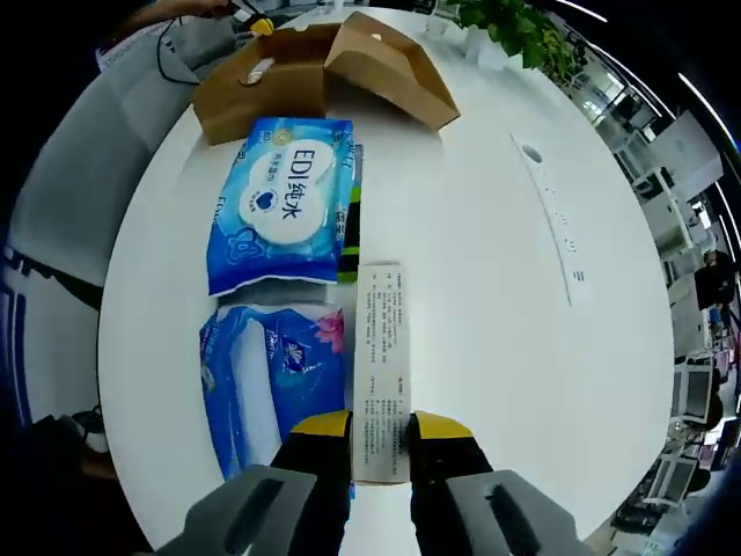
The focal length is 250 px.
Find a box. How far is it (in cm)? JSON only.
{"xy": [382, 393], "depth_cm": 11.2}
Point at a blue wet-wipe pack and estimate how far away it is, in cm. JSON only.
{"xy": [284, 202], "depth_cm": 16.5}
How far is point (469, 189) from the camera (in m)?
0.242
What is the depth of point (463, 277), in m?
0.213
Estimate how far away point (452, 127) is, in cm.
27.1
